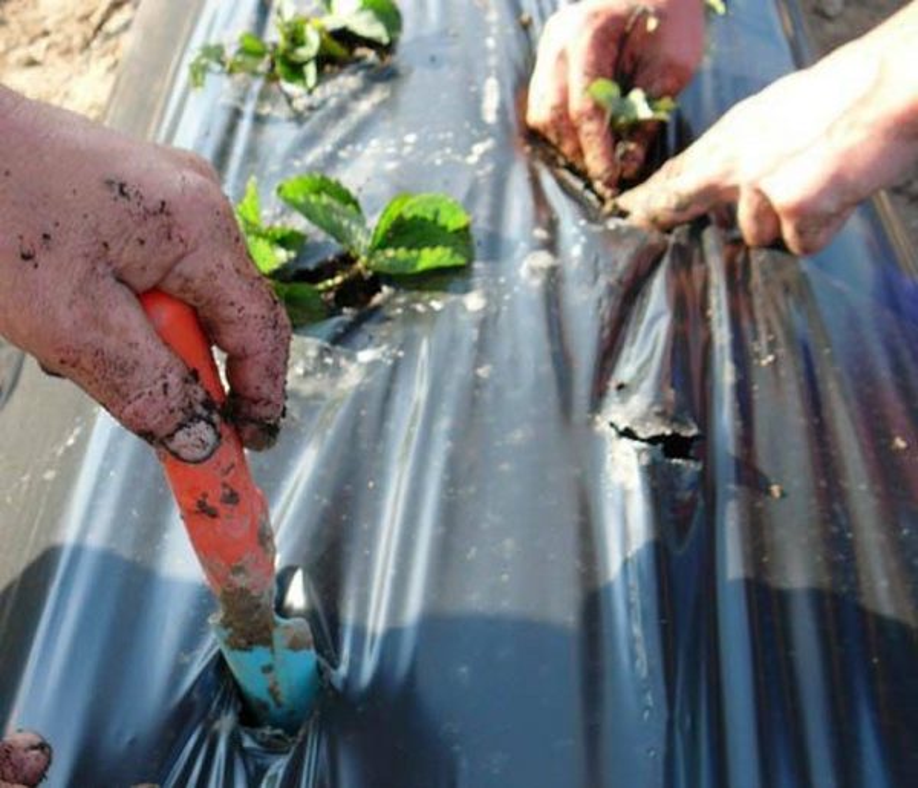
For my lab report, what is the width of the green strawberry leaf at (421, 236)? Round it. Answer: Approx. 4 cm.
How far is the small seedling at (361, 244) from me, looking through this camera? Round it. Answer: Approx. 83 cm.
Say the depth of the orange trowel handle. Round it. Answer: Approx. 57 cm.
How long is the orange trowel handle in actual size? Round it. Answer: Approx. 10 cm.
